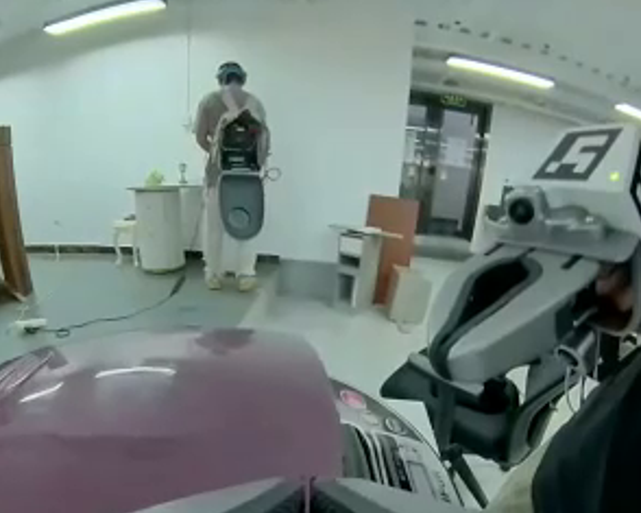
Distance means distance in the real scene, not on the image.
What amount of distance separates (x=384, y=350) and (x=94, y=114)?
3.48 meters

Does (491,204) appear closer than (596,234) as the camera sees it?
No

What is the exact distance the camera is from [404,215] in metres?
2.94

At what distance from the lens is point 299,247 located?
10.210ft

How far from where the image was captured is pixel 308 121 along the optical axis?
2862mm

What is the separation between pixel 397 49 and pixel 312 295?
2.33 m

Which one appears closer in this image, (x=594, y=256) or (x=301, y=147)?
(x=594, y=256)

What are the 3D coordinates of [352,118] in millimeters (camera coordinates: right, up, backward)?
(278, 1203, -2854)

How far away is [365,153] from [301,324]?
158.3cm

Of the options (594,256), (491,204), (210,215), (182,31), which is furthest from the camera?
(491,204)

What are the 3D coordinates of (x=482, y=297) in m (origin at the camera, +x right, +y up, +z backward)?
(0.108, -0.025, -0.208)

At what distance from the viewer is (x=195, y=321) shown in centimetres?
186.3

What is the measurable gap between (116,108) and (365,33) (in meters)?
2.38

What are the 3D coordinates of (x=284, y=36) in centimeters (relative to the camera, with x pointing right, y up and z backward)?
(-28.6, 193.4, -269.2)

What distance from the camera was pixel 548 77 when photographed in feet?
11.10

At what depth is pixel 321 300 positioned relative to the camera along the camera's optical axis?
299.8 centimetres

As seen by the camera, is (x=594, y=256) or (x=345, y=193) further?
(x=345, y=193)

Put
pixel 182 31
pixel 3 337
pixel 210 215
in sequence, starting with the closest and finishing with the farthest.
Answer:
1. pixel 3 337
2. pixel 210 215
3. pixel 182 31

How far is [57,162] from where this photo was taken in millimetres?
2950

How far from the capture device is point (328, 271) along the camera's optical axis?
3090mm

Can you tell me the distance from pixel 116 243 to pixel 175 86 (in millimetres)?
1554

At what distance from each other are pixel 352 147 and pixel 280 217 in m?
0.89

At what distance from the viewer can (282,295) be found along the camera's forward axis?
3.01 metres
